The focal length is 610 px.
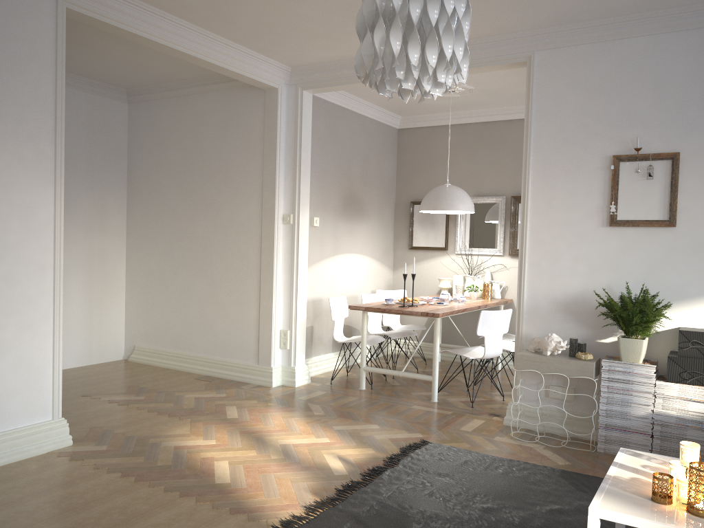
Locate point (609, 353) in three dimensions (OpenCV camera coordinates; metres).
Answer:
(1.72, 0.53, 4.07)

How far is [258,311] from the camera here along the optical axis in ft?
17.9

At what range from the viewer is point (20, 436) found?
3.44 meters

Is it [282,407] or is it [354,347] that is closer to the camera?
[282,407]

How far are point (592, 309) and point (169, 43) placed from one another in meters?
3.44

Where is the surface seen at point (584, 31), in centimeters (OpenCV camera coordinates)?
(155, -161, 407)

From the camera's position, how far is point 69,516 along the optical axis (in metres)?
2.76

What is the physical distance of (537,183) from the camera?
169 inches

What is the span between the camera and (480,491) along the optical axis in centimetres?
317

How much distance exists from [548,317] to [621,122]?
4.57 feet

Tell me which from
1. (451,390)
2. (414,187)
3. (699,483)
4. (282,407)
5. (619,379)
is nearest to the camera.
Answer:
(699,483)

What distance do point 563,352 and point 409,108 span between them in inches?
137

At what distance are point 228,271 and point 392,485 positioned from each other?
2999 millimetres

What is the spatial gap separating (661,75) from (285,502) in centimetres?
342

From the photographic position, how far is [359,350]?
21.8 feet

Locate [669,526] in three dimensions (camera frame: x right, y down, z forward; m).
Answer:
(0.89, 0.71, 1.70)

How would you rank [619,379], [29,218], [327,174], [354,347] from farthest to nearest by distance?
[354,347] → [327,174] → [619,379] → [29,218]

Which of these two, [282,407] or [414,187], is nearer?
[282,407]

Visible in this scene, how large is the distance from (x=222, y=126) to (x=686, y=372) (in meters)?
4.26

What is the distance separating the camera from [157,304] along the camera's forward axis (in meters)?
6.15

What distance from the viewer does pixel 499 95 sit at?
5998 millimetres

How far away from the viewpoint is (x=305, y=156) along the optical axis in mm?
5412

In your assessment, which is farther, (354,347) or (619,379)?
(354,347)
